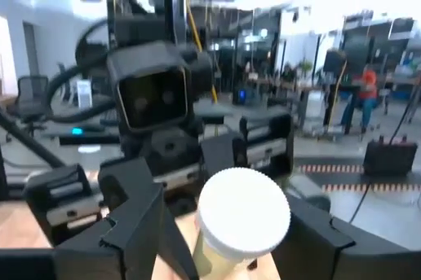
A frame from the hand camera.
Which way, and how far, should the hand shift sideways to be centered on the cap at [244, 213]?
right: 0.6cm
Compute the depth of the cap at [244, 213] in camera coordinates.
7.7cm
